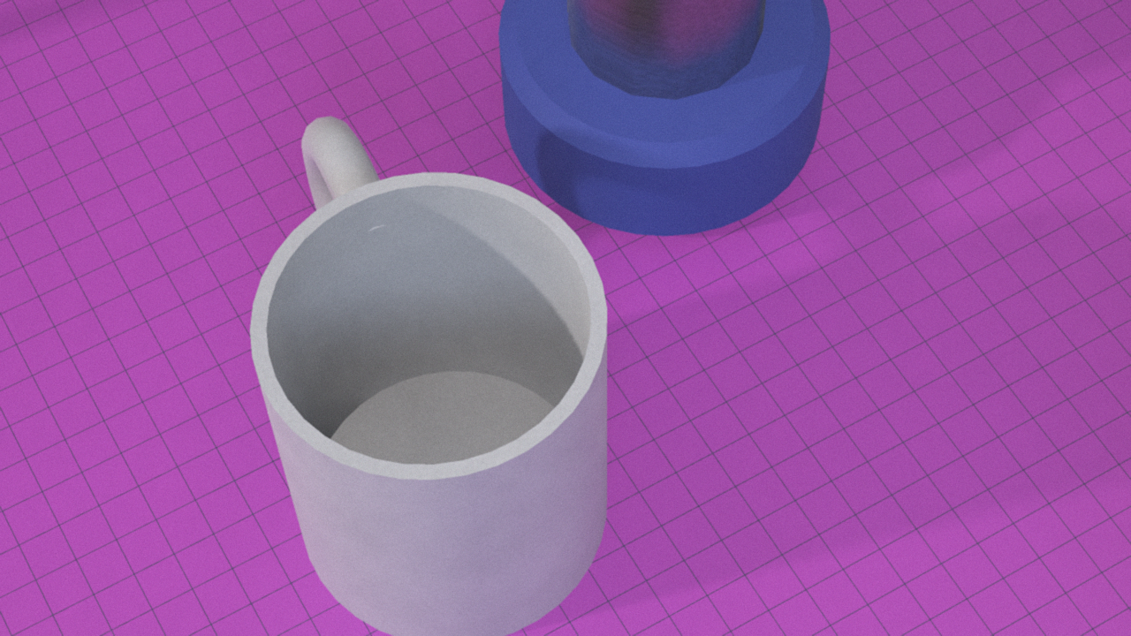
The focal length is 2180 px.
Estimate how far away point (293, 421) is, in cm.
39.2
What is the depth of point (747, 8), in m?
0.464
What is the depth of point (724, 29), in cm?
46.3
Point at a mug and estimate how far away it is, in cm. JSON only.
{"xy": [435, 375], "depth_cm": 47.9}
